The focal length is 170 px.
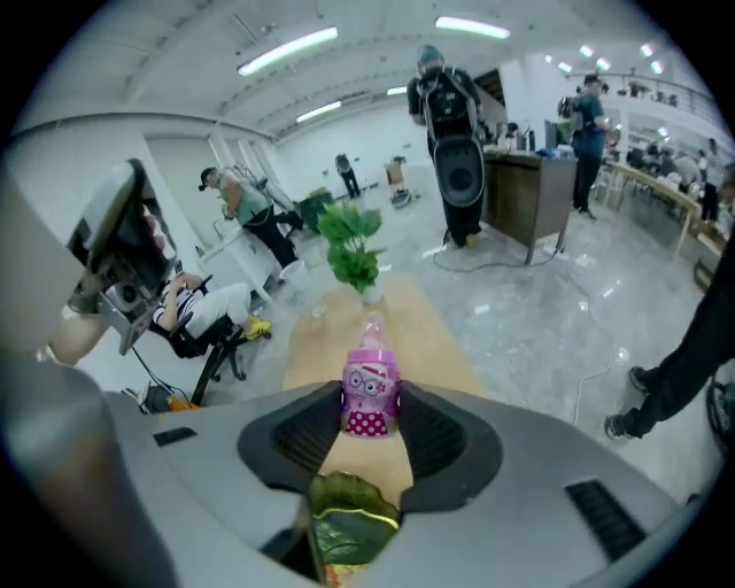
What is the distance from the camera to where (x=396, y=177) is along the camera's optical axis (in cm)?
472.2

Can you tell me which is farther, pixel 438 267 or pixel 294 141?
pixel 294 141

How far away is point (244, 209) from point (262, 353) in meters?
1.378

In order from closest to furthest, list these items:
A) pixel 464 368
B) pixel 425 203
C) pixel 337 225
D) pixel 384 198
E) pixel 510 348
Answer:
1. pixel 464 368
2. pixel 337 225
3. pixel 510 348
4. pixel 425 203
5. pixel 384 198

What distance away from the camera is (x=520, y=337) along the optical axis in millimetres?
752

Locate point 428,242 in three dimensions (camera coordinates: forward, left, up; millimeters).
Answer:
(1685, -605, 550)

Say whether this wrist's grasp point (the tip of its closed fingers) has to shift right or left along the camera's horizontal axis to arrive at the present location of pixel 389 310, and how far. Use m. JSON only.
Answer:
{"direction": "right", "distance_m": 0.072}

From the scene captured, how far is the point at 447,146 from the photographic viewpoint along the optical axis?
85.2cm

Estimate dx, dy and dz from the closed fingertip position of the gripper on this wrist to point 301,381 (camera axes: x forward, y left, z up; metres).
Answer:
(0.348, 0.190, -0.194)

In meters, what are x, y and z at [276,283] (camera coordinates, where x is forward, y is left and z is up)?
(2.130, 1.234, 0.178)

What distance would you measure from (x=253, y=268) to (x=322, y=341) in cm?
170.5

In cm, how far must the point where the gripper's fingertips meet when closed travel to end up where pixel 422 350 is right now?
35.8

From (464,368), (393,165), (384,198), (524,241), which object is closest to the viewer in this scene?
(464,368)

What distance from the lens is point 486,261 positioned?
1.234m

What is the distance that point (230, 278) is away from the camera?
1543 mm

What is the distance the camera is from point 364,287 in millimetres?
497

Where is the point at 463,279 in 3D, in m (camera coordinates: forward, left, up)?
(1.183, -0.687, 0.125)

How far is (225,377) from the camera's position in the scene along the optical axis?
1.219 m

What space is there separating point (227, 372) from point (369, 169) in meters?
6.444

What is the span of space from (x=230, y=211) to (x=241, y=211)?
122mm

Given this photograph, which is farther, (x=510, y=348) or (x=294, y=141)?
(x=294, y=141)

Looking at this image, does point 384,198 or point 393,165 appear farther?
point 393,165

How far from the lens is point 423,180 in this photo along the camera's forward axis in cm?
283.9

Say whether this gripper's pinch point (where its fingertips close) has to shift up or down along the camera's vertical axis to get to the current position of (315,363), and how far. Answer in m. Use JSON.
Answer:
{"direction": "down", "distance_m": 0.149}

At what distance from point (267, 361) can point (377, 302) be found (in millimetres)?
1147

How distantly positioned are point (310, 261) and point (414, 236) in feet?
4.531

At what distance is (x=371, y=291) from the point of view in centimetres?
57.1
